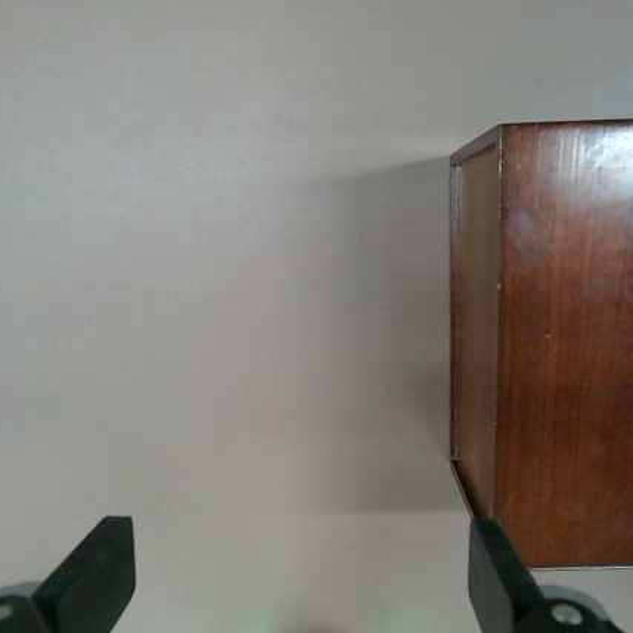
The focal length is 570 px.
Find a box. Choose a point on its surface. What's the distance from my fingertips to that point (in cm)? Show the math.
Where the fingertips would meet: pixel (300, 548), depth ≈ 16.4 cm
Box: pixel (629, 251), depth ≈ 40.7 cm
Ahead = object depth - fingertip depth = 40.7 - 16.4 = 24.3 cm
Right of the fingertips ≈ 22.0 cm
Down from the fingertips ≈ -12.0 cm
Straight-line distance = sqrt(ahead^2 + right^2 + down^2) = sqrt(24.3^2 + 22.0^2 + (-12.0)^2) = 34.9 cm
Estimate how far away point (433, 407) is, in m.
0.654
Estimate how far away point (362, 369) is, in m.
0.648
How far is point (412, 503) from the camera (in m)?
0.678
